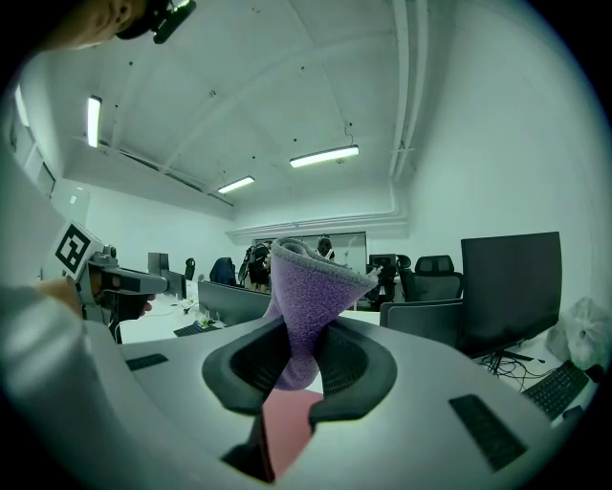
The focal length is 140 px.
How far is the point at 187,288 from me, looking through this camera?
About 1.63 m.
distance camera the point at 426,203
About 1.92 m.
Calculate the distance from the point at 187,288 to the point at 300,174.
About 3.30 m.
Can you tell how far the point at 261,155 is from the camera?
About 2.85 m.
